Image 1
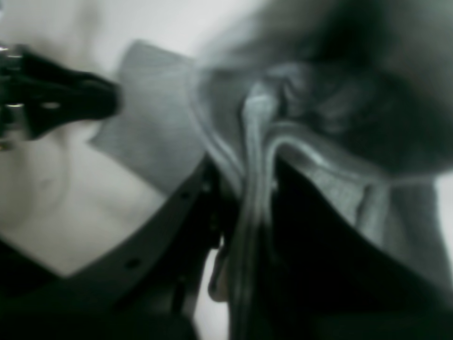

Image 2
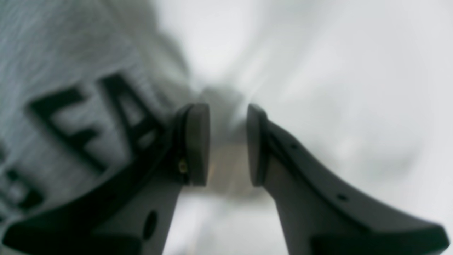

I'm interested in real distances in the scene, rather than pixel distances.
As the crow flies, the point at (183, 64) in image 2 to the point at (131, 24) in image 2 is 3.9 centimeters.
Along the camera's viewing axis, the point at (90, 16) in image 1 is 31.4 centimeters out.
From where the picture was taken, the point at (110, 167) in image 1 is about 27.4 centimeters away.
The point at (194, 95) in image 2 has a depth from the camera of 11.8 centimeters.
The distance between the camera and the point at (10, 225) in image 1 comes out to 33.0 centimeters.
